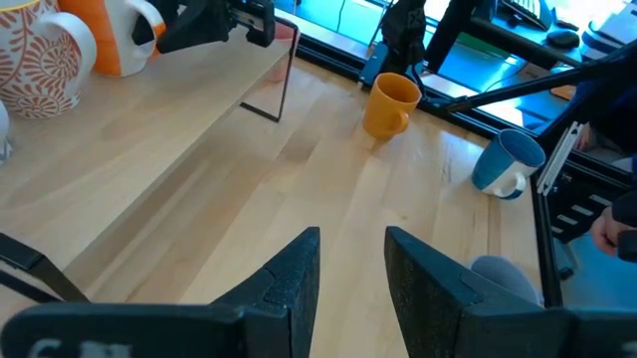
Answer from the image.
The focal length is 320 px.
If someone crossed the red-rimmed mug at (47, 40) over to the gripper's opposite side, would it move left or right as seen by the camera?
right
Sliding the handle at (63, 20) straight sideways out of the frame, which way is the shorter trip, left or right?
left
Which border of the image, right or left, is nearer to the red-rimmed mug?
left
